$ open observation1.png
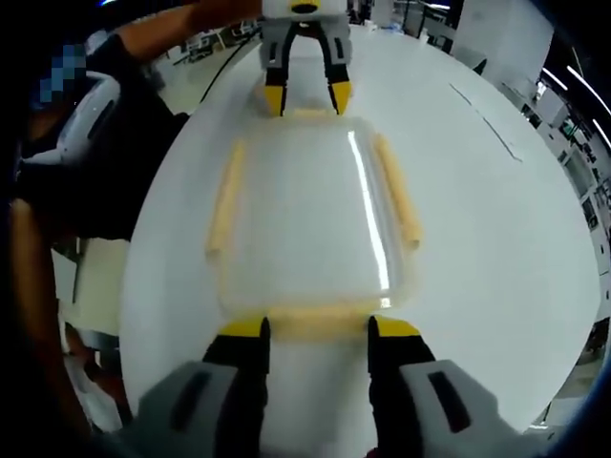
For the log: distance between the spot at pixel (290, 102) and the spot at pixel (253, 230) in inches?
7.9 inches

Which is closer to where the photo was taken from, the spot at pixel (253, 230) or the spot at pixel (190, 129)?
The spot at pixel (253, 230)

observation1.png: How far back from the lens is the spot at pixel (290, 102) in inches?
9.4 inches

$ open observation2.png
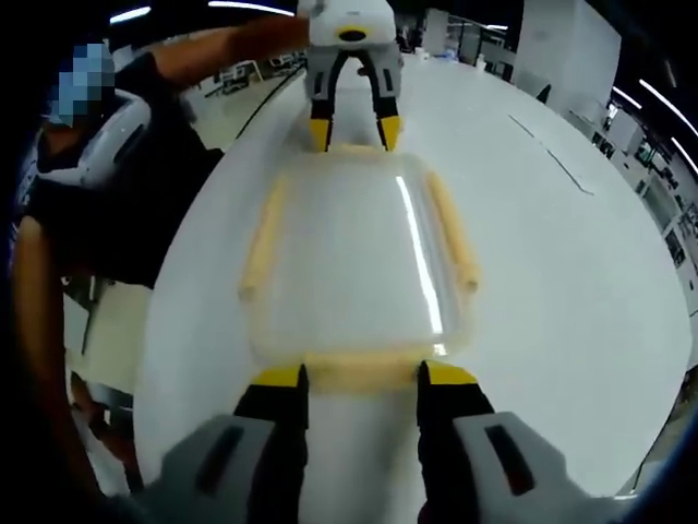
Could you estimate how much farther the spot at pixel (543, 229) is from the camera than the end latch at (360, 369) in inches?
2.5 inches

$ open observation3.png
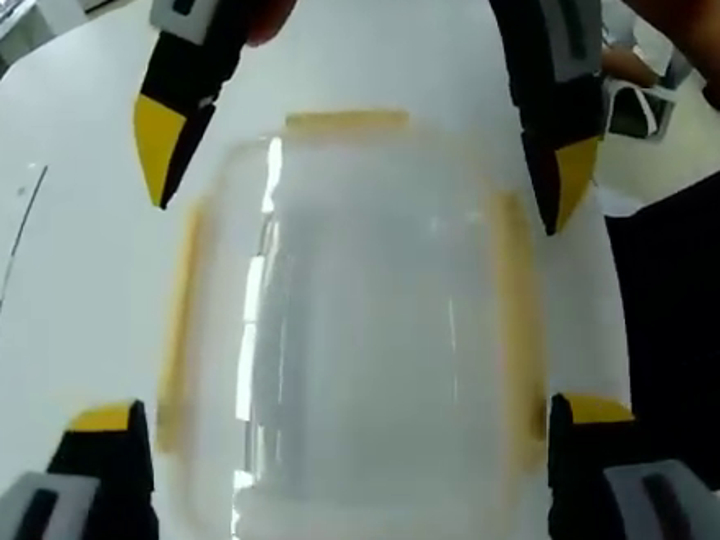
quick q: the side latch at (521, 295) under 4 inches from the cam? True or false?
False

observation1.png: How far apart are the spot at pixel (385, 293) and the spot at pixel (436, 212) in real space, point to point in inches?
3.6 inches

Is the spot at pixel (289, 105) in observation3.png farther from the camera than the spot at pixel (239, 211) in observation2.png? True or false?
True

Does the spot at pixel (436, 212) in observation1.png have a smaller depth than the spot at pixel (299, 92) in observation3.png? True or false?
True

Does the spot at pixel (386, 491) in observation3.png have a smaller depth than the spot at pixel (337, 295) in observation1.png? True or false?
False

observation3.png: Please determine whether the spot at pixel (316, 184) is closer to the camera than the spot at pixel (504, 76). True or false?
True

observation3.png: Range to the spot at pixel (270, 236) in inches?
8.9 inches

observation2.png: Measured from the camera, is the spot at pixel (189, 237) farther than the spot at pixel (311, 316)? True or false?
True

